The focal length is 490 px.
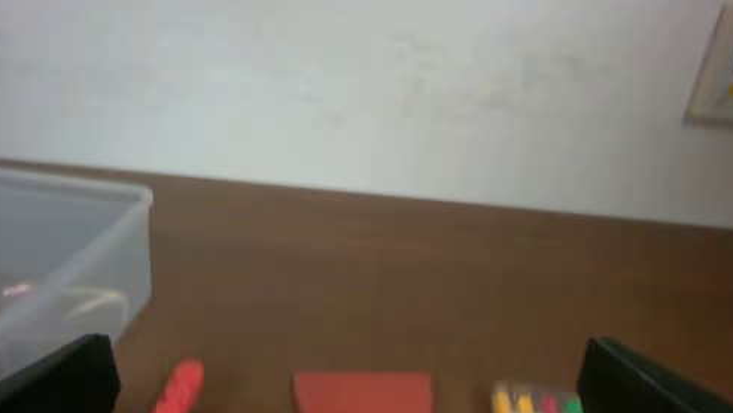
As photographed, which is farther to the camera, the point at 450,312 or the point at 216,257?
the point at 216,257

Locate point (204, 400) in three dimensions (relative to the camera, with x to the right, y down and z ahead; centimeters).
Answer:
(-10.9, 13.0, 32.6)

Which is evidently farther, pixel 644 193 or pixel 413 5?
pixel 644 193

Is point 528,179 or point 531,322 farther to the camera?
point 528,179

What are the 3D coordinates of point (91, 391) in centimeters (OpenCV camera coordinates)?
(-4.9, 3.3, 8.6)

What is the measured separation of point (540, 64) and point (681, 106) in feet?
0.571

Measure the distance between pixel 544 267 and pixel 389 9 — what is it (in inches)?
13.12

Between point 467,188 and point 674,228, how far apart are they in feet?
0.853

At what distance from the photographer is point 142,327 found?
1.263 feet

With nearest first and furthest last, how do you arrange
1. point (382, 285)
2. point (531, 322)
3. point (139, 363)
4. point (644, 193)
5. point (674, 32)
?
point (139, 363)
point (531, 322)
point (382, 285)
point (674, 32)
point (644, 193)

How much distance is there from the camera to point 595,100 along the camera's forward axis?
1.896ft

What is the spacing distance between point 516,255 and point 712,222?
0.980 feet

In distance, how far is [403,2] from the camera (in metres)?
0.545

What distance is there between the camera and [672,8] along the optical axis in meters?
0.529

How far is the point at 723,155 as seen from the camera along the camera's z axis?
0.598 metres

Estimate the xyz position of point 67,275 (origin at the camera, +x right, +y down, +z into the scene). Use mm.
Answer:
(-178, 41, 281)

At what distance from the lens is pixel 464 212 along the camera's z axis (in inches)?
24.52

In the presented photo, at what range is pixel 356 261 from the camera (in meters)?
0.498

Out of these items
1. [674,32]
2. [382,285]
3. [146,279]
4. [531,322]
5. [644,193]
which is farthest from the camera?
[644,193]

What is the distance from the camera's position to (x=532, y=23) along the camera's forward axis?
0.545 metres

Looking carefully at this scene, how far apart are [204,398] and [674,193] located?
594 millimetres

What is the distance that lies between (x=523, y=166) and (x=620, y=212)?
142 mm

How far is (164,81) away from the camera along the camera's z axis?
611 mm
